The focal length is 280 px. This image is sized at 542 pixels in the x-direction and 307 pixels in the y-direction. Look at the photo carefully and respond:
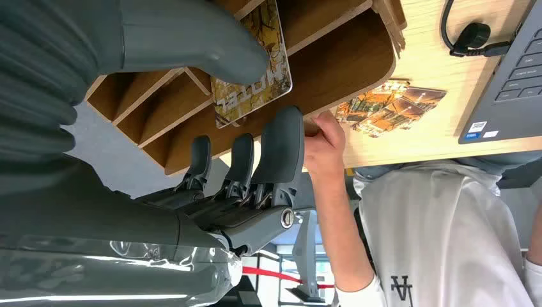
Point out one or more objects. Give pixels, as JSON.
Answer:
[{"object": "wooden card holder", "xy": [332, 57]}, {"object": "yellow patterned card", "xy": [258, 95]}]

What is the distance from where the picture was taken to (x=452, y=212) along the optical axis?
1.886 ft
